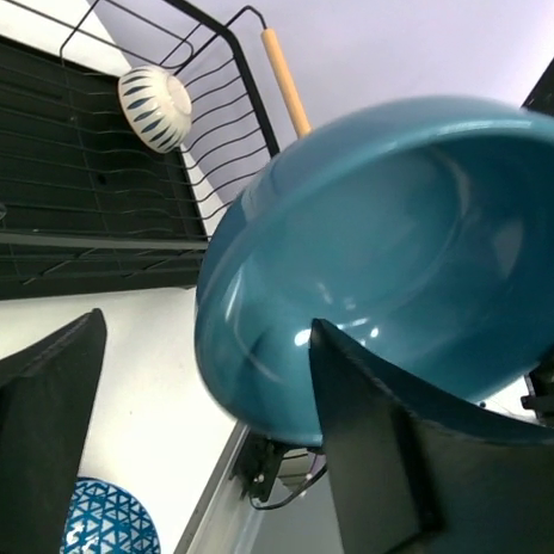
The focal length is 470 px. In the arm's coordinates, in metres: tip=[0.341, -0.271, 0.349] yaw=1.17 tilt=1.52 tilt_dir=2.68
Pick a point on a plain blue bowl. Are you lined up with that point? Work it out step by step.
Plain blue bowl: at (435, 226)
Where the gripper would land if it went straight down: (206, 326)
Gap right in the image ≈ 0.041 m
Gap up in the image ≈ 0.031 m
Image right, in the arm's axes = (cos(yaw), sin(yaw)) = (cos(1.17), sin(1.17)) = (0.390, 0.921)
Image up, in the arm's axes = (-sin(yaw), cos(yaw)) = (-0.921, 0.390)
Move = gap right × image right + gap up × image up = 0.041 × (0.390, 0.921) + 0.031 × (-0.921, 0.390) = (-0.013, 0.050) m
Target = tip + move = (0.341, -0.271) + (-0.013, 0.050) = (0.328, -0.221) m
Length of the move = √((-0.013)² + 0.050²) = 0.052 m
Lined up (within 0.02 m)? 0.052 ≥ 0.02, so no
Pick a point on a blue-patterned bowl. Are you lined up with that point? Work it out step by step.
Blue-patterned bowl: at (109, 523)
Where the gripper would land if it went straight down: (206, 326)
Gap right in the image ≈ 0.160 m (measured in the arm's xy plane; from this camera angle, the point appears left of the landing spot)
Gap up in the image ≈ -0.024 m
Image right, in the arm's axes = (cos(yaw), sin(yaw)) = (cos(1.17), sin(1.17)) = (0.390, 0.921)
Image up, in the arm's axes = (-sin(yaw), cos(yaw)) = (-0.921, 0.390)
Move = gap right × image right + gap up × image up = 0.160 × (0.390, 0.921) + (-0.024) × (-0.921, 0.390) = (0.085, 0.138) m
Target = tip + move = (0.341, -0.271) + (0.085, 0.138) = (0.426, -0.133) m
Length of the move = √(0.085² + 0.138²) = 0.162 m
Lined up (within 0.02 m)? 0.162 ≥ 0.02, so no
